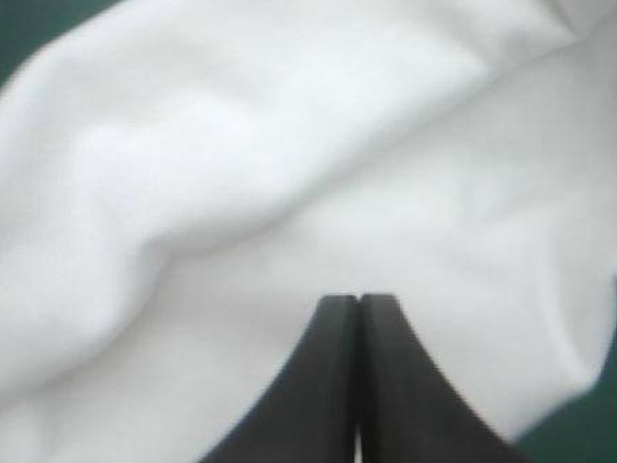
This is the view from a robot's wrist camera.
What is the depth value of the shirt seen at column 336, row 140? Reply in plain English.

Relative to the camera, the shirt seen at column 336, row 140 sits at a depth of 0.192 metres.

What is the depth value of the spot at column 224, row 281? Reply in plain English.

Relative to the camera, the spot at column 224, row 281 sits at a depth of 0.200 metres.

What is the depth value of the spot at column 565, row 239? Reply in plain English.

Relative to the camera, the spot at column 565, row 239 sits at a depth of 0.201 metres.

What is the depth value of the spot at column 200, row 192? Reply in plain English.

Relative to the camera, the spot at column 200, row 192 sits at a depth of 0.191 metres.

What is the depth value of the spot at column 20, row 411? Reply in plain English.

Relative to the camera, the spot at column 20, row 411 sits at a depth of 0.201 metres.

What is the depth value of the spot at column 2, row 290? Reply in plain English.

Relative to the camera, the spot at column 2, row 290 sits at a depth of 0.193 metres.

